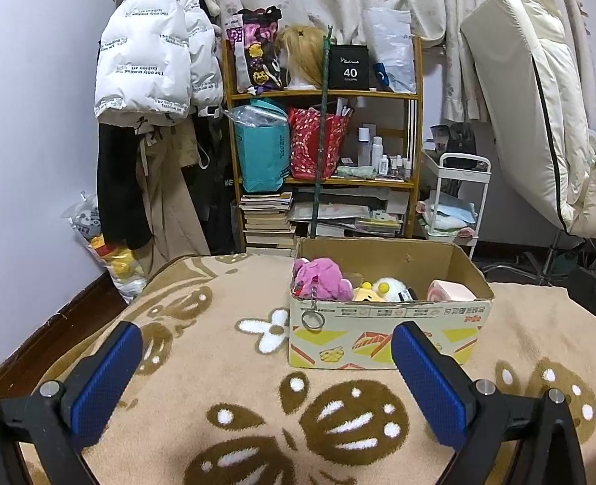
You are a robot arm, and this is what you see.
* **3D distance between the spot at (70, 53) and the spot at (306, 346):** 133.2cm
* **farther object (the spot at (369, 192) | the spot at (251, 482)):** the spot at (369, 192)
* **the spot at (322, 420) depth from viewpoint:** 28.3cm
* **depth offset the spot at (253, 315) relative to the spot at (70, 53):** -30.4cm
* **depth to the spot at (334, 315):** 30.0cm
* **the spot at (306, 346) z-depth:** 32.5cm
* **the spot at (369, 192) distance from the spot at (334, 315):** 89.9cm
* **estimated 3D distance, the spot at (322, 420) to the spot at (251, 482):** 10.4cm
